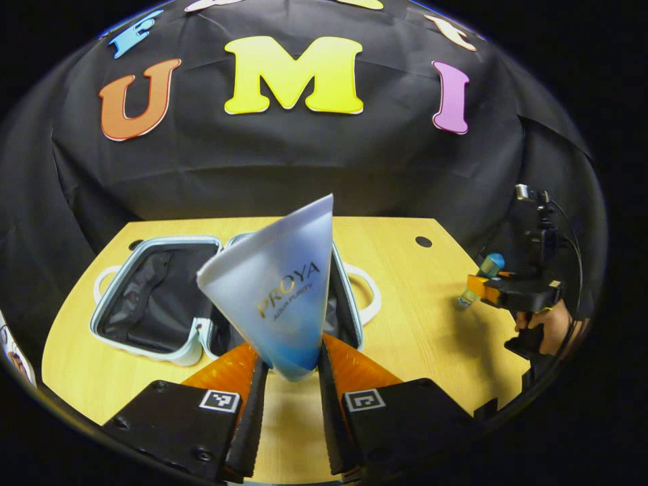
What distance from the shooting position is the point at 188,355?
0.674 feet

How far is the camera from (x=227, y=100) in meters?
0.372

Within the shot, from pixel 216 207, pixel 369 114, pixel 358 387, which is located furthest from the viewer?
pixel 216 207

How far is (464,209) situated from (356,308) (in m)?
0.636

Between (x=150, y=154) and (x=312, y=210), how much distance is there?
631 millimetres

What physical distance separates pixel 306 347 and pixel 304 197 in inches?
20.58

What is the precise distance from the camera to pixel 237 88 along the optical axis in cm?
35.6

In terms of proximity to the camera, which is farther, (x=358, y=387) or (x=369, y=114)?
(x=369, y=114)

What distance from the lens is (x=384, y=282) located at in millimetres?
435

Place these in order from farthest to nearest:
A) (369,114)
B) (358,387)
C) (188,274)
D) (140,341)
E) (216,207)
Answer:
1. (216,207)
2. (369,114)
3. (188,274)
4. (140,341)
5. (358,387)

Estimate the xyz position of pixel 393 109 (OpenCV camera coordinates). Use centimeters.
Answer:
(19.6, -39.5, 44.0)

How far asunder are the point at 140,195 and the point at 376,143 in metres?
0.711

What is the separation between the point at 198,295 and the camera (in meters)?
0.306

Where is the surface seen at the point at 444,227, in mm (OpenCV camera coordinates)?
(452, -64, 708)

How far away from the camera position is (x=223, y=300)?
58 mm

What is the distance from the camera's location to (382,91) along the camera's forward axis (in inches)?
15.95

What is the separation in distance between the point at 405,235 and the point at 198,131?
2.131 ft

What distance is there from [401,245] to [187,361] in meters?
0.554

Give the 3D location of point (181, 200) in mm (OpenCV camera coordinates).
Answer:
(-408, -145, 507)

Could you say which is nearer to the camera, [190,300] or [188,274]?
[190,300]

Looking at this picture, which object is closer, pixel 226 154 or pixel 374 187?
pixel 226 154

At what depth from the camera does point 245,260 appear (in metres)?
0.060

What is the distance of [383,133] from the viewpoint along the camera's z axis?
1.586ft
